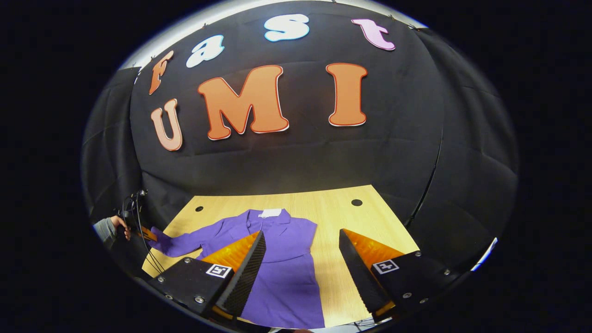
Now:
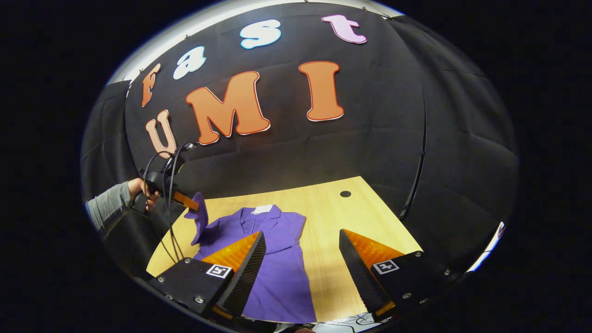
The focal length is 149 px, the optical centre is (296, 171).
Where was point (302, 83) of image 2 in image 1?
[327, 84]
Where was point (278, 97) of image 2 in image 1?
[300, 97]
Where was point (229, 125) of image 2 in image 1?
[243, 121]
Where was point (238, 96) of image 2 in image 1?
[257, 91]
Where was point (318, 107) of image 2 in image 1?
[341, 112]
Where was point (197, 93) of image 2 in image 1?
[211, 83]
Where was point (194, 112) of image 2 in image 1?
[206, 103]
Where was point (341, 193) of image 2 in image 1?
[352, 201]
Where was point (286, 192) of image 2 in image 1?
[296, 196]
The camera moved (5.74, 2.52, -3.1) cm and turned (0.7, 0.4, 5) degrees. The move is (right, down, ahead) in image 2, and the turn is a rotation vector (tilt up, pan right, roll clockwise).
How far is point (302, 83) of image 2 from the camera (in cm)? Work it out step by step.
In image 1: (327, 84)
Lens distortion: too large to triangulate
Depth by eye ≈ 48.7 cm
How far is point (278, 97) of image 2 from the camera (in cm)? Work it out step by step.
In image 1: (300, 97)
Lens distortion: too large to triangulate
Depth by eye ≈ 51.8 cm
